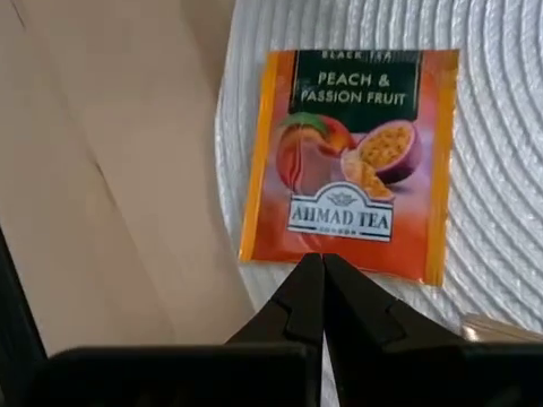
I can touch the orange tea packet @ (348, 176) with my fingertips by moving 8 millimetres right, 23 millimetres up and 16 millimetres forward.
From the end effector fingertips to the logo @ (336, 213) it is 17 millimetres.
